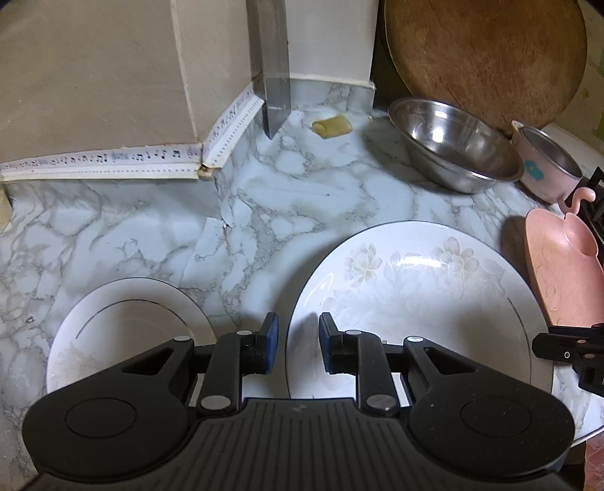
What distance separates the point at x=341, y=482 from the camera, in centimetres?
Estimated at 3.7cm.
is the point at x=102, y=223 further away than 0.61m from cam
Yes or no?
no
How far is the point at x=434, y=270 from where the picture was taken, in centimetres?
20.5cm, roughly.
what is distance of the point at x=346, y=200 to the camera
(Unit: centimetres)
The camera is 28.0cm from the point at x=346, y=200.
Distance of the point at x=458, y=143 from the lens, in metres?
Around 0.340m.
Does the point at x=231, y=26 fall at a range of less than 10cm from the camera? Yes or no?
no
